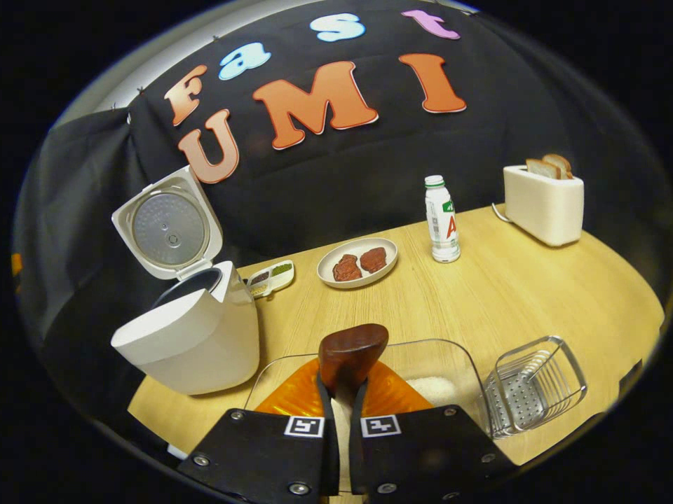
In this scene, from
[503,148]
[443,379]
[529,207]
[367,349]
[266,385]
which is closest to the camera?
[367,349]

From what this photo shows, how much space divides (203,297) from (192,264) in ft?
0.929

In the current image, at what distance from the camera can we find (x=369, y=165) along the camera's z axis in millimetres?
658

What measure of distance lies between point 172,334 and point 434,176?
502mm

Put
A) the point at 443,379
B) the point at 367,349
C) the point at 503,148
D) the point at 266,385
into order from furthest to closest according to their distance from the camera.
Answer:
the point at 503,148 > the point at 266,385 > the point at 443,379 > the point at 367,349

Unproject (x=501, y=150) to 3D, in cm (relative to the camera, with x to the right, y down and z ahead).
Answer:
(55.8, -39.7, 53.9)

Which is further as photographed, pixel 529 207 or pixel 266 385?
pixel 529 207

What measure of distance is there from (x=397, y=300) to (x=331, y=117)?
0.615 metres

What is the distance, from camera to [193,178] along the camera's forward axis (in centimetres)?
35.1

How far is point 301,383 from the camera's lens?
99mm

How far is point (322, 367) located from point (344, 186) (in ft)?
2.248

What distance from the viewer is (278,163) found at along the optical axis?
2.251 ft

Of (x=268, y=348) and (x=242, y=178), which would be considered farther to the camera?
(x=242, y=178)

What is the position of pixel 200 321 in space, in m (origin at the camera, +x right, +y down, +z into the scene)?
(-0.163, 0.093, 0.222)

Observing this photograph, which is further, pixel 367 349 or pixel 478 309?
pixel 478 309

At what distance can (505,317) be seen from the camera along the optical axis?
0.247 m

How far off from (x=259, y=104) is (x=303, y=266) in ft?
2.086

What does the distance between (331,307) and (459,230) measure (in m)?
0.403

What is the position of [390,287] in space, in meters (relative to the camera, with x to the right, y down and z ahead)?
(0.107, 0.079, 0.430)

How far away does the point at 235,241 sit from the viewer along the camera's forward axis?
2.924 ft

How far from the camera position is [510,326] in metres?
0.229

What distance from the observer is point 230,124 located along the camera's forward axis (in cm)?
61.1

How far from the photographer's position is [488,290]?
1.027ft
